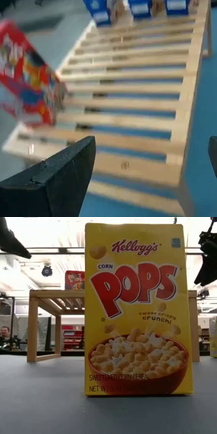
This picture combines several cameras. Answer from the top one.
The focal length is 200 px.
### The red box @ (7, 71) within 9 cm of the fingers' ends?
nope

